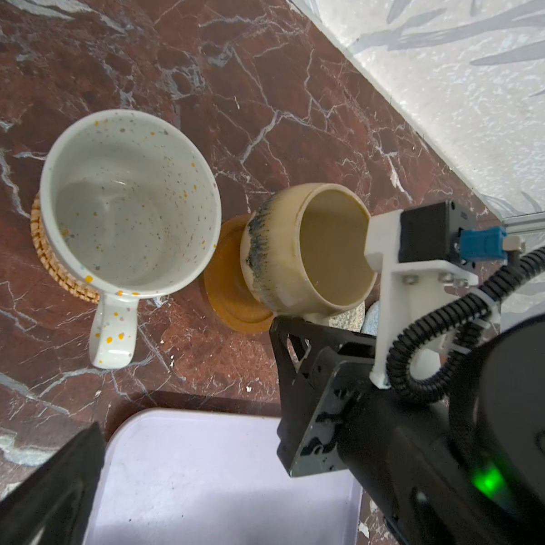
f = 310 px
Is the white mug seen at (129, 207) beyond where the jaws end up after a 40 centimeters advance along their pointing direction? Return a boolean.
False
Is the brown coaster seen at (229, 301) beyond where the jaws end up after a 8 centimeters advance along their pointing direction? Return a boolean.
True
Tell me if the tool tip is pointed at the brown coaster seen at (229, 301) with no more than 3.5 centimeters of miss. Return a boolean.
False
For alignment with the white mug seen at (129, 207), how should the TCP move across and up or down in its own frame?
Left 3.5 inches, up 0.9 inches.
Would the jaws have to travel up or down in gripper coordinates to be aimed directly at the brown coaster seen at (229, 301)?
Down.
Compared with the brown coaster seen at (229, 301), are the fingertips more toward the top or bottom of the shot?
Bottom.
